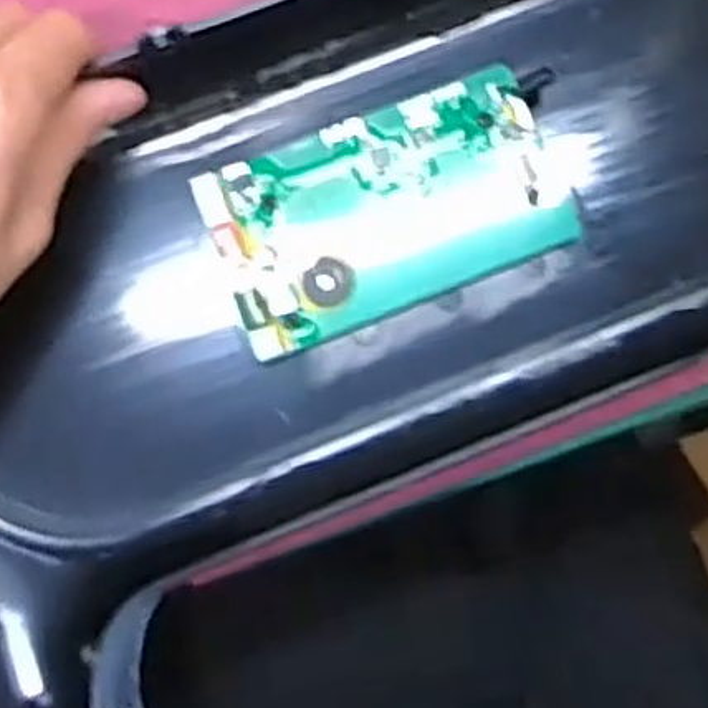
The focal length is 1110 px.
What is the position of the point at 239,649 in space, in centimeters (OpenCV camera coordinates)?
(-5.3, 13.3, 54.9)

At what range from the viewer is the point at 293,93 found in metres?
0.350

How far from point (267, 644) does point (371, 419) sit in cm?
24.1

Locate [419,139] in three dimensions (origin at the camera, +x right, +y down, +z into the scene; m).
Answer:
(0.021, -0.067, 0.343)

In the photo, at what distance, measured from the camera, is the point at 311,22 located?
1.142 feet

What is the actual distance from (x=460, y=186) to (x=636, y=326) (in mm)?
67

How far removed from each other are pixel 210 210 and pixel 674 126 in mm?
148

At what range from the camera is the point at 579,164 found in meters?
0.342

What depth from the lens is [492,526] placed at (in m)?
0.591

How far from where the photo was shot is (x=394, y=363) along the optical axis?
0.344m

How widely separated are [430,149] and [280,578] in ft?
0.924

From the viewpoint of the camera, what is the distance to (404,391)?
34.4cm

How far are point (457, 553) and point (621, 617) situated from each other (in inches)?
3.25

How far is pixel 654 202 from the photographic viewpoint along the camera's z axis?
343mm

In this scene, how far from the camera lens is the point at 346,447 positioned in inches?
13.47

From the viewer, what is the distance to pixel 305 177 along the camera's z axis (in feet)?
1.124

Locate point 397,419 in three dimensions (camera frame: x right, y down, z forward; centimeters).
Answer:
(1.3, 1.8, 34.3)
